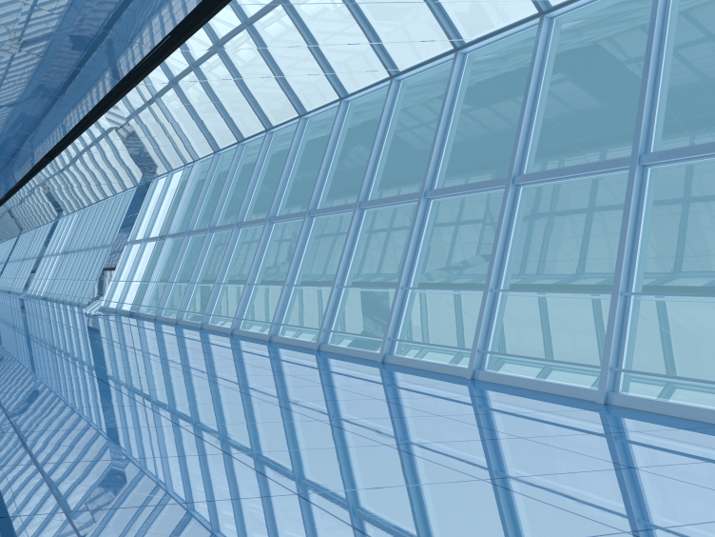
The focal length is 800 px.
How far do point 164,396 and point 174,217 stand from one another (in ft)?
57.9

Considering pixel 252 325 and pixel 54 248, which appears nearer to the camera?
pixel 252 325

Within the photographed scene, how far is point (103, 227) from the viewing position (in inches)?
1376

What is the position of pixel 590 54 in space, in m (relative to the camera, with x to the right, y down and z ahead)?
(15.17, -13.41, 51.00)

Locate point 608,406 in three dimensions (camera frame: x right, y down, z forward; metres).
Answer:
(2.17, 1.12, 7.71)

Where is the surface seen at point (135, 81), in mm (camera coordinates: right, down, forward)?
(-3189, -2587, 11243)

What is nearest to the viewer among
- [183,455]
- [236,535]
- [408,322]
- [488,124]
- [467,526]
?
[236,535]

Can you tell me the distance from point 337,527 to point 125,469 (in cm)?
137

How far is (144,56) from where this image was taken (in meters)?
10.0

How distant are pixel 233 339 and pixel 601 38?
4376cm

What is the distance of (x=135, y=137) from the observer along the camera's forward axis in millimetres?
16891

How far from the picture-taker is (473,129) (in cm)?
4512

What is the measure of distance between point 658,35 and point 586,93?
4423cm

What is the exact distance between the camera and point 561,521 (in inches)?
150

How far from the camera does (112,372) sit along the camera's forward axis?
8.84 metres

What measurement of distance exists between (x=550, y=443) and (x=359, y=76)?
8717 mm

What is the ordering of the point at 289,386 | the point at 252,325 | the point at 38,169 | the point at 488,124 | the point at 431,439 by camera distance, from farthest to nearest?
the point at 488,124 → the point at 252,325 → the point at 38,169 → the point at 289,386 → the point at 431,439

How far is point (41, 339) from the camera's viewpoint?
13.3 meters

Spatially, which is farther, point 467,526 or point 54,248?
point 54,248

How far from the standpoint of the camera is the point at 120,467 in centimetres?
444

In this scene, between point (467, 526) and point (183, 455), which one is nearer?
point (467, 526)

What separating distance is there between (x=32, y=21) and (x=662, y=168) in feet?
162

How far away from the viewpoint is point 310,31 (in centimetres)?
937
